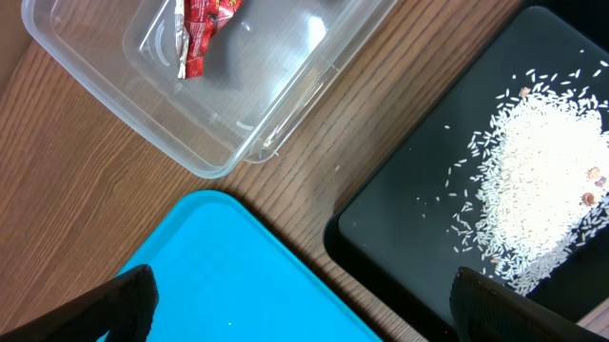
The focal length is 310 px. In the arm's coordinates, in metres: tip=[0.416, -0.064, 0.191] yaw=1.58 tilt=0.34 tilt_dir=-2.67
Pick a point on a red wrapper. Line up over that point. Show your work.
Red wrapper: at (207, 13)
Spot straight below the gripper: (336, 180)
Gap right in the picture ≈ -0.109 m
Gap up in the picture ≈ 0.145 m
Picture right, in the arm's axes = (cos(yaw), sin(yaw)) = (cos(1.58), sin(1.58)) = (-0.009, 1.000)
Picture up, in the arm's axes = (-sin(yaw), cos(yaw)) = (-1.000, -0.009)
Move = gap right × picture right + gap up × picture up = -0.109 × (-0.009, 1.000) + 0.145 × (-1.000, -0.009) = (-0.144, -0.110) m
New position = tip + move = (0.416, -0.064) + (-0.144, -0.110) = (0.272, -0.174) m
Distance to move = √((-0.144)² + (-0.110)²) = 0.181 m
Already lined up (within 0.02 m)? 0.181 ≥ 0.02, so no
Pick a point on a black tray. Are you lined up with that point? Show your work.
Black tray: at (390, 245)
Spot straight below the gripper: (336, 180)
Gap right in the picture ≈ 0.051 m
Gap up in the picture ≈ -0.058 m
Picture right, in the arm's axes = (cos(yaw), sin(yaw)) = (cos(1.58), sin(1.58)) = (-0.009, 1.000)
Picture up, in the arm's axes = (-sin(yaw), cos(yaw)) = (-1.000, -0.009)
Move = gap right × picture right + gap up × picture up = 0.051 × (-0.009, 1.000) + (-0.058) × (-1.000, -0.009) = (0.058, 0.052) m
New position = tip + move = (0.416, -0.064) + (0.058, 0.052) = (0.474, -0.012) m
Distance to move = √(0.058² + 0.052²) = 0.078 m
Lined up (within 0.02 m)? 0.078 ≥ 0.02, so no
